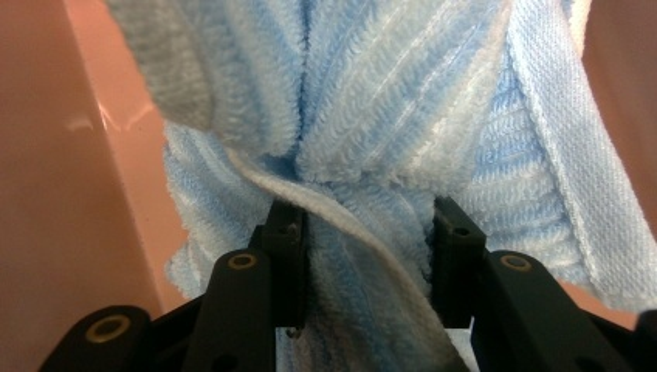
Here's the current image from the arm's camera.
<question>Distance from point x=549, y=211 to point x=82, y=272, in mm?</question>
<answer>Approx. 159 millimetres</answer>
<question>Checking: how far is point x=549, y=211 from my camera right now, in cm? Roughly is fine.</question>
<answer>Approx. 9 centimetres</answer>
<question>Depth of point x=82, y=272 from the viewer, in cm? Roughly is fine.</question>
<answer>Approx. 13 centimetres</answer>
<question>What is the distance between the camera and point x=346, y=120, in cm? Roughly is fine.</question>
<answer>Approx. 8 centimetres</answer>
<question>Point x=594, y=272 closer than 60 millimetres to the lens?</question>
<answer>No</answer>
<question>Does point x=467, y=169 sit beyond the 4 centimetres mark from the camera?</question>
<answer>Yes</answer>
